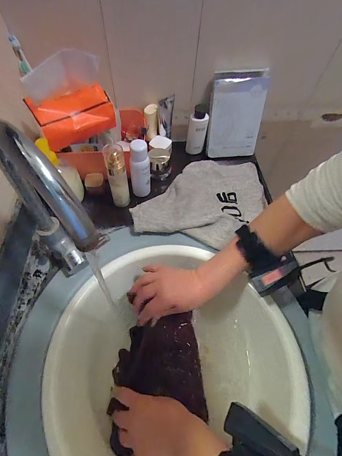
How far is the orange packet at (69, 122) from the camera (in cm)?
48.4
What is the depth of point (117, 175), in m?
0.494
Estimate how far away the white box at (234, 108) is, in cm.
59.2
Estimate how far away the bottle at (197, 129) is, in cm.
61.8
